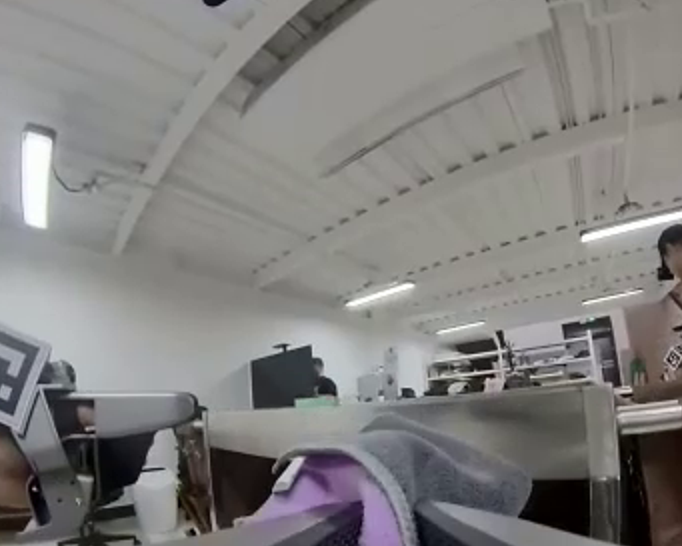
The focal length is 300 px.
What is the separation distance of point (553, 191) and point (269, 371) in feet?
12.79

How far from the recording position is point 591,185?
2507 millimetres

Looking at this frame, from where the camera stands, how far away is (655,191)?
7.662 feet

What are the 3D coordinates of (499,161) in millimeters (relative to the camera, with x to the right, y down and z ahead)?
(1277, -996, 2330)

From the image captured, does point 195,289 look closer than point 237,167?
No

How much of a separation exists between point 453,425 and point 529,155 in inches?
103.76

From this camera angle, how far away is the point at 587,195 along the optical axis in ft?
8.75

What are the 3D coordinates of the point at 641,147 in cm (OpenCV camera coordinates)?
(253.6, -130.3, 189.3)

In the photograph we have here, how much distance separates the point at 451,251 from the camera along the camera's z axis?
4026 mm

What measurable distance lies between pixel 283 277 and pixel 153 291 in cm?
160.5

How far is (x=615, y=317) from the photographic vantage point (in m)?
3.45

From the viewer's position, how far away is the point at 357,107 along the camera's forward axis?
5.450 ft

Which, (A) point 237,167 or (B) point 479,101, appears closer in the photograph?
(B) point 479,101

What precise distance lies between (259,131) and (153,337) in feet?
8.72

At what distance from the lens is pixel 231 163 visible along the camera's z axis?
8.066ft

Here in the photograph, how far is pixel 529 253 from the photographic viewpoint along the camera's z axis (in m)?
3.63

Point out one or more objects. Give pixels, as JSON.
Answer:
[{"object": "small pale tag", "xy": [285, 475]}]

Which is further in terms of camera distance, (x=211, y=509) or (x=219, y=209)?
(x=219, y=209)
